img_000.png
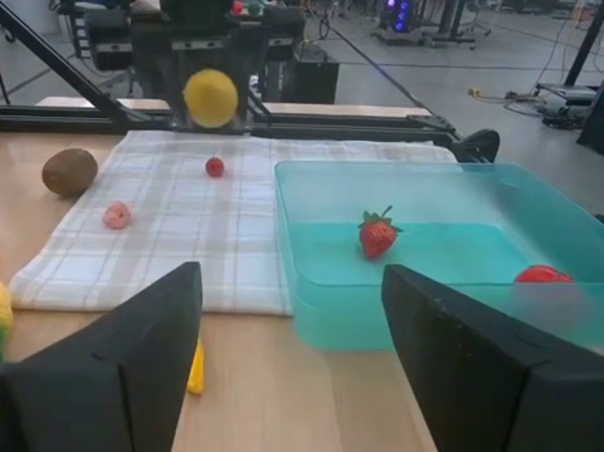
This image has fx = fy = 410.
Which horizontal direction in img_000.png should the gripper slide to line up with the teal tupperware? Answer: Right.
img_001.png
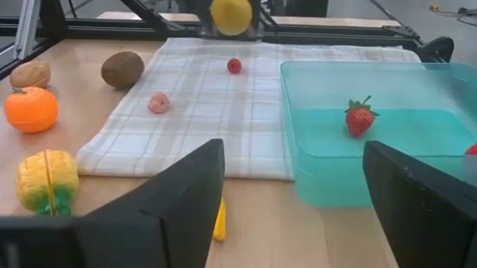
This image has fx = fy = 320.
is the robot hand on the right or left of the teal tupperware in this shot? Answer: Left.
